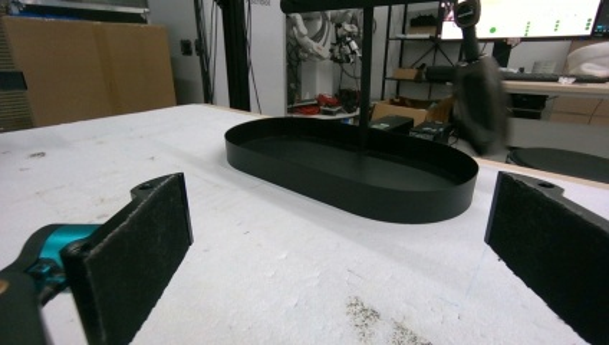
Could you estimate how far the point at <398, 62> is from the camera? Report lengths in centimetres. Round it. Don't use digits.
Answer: three hundred twenty-one centimetres
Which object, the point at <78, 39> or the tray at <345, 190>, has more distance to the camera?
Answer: the point at <78, 39>
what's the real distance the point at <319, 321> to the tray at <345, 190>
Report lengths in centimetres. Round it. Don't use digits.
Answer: twelve centimetres
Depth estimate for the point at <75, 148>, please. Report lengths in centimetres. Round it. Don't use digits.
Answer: forty-three centimetres
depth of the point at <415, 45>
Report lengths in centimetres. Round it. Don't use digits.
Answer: three hundred six centimetres
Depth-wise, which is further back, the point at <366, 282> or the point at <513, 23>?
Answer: the point at <513, 23>
